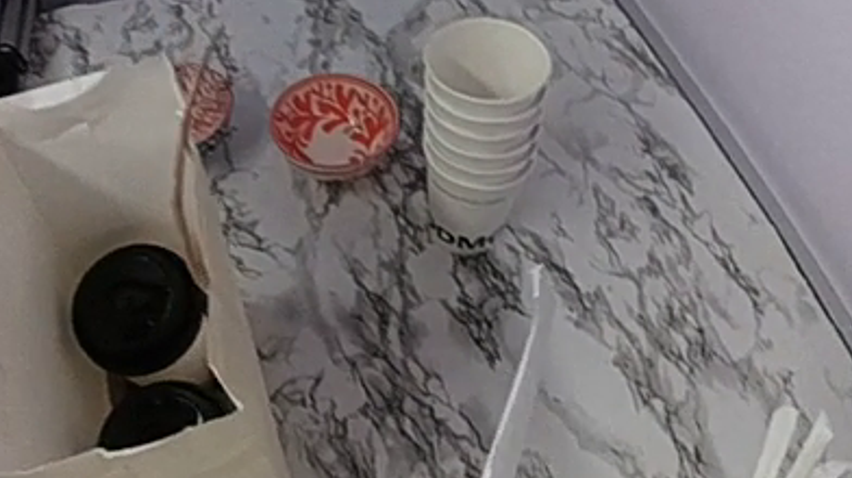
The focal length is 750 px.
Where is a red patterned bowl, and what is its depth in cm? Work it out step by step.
Position in the image: (335, 122)
Edge pixels: (270, 127), (398, 127)
Span in pixels = 398 - 270 = 128 px
Actual span: about 11.5 cm
Depth = focal length * actual span / span in pixels = 750 * 11.5 / 128 = 67.4 cm
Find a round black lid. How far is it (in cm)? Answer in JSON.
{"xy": [138, 303], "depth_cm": 43.3}
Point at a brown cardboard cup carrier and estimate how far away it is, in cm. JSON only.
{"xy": [74, 170], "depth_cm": 40.6}
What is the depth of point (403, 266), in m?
0.628
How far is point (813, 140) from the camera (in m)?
0.662
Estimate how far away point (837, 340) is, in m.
0.616
